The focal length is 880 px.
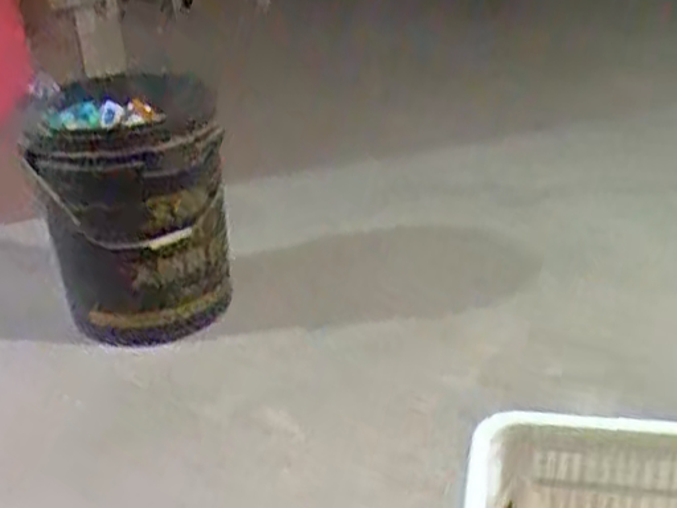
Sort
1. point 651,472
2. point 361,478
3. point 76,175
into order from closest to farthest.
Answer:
point 651,472, point 361,478, point 76,175

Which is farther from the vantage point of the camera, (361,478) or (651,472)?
(361,478)

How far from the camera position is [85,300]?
1.554 m

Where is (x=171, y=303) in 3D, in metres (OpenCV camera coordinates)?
(-0.280, 0.083, 1.482)

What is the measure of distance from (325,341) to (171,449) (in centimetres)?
31.1

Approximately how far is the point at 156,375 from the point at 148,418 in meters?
0.074

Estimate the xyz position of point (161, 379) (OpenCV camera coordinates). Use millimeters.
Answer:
(-298, 211, 1498)

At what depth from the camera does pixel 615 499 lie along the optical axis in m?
0.834

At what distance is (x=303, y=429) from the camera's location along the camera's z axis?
1.365 metres

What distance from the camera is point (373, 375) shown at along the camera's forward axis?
1.444m

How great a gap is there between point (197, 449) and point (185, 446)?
1.06 inches

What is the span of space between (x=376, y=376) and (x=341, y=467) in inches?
7.29

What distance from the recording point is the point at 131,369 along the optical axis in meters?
1.527

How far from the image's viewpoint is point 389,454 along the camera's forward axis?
1336 millimetres

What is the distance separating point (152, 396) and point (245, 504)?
26.5cm

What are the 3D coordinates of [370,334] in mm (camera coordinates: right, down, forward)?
(55, 137, 1499)

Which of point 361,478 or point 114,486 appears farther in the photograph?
point 114,486

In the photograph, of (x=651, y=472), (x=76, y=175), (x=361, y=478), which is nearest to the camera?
(x=651, y=472)

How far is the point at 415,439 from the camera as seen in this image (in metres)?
1.354

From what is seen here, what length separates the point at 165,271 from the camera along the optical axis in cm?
146.7

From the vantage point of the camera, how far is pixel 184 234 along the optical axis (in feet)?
4.806

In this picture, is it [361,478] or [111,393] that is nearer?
[361,478]

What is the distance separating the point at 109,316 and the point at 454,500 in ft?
2.245
